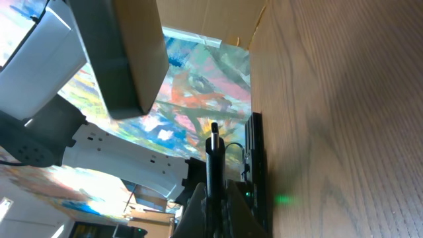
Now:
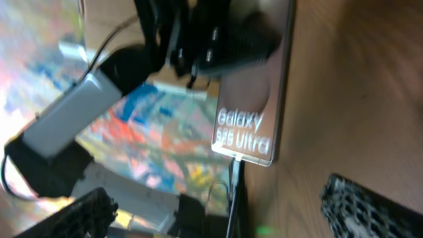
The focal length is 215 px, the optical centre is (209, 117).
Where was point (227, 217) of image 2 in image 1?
[242, 182]
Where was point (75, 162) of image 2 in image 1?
[61, 124]
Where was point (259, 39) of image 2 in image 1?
moved
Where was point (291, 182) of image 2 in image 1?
[332, 156]
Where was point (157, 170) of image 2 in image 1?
[168, 123]
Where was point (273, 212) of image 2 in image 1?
[302, 186]
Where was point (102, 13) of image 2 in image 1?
out of view
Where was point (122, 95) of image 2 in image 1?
moved
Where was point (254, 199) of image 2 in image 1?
[276, 166]
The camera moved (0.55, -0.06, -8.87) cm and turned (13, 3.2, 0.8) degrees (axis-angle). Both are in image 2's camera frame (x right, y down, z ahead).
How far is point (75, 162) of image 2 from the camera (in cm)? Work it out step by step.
In image 1: (61, 124)
Lens distortion: small
Without the rotation = (61, 124) rotated by (-13, -3.2, -0.8) degrees = (37, 178)
Shift in x = 37 - 75 = -38 px
Pixels from centre = 37 - 209 = -172 px
Depth = (focal length * move right - pixels from centre * move ahead) / shift = (215 * 0.55 - (-172) * (-8.87)) / (-38) = (118.25 - 1525.64) / (-38) = -1407.39 / (-38) = 37.0 cm
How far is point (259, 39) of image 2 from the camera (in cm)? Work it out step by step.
In image 1: it moved, so can't triangulate
Estimated depth ≈ 17.0 cm
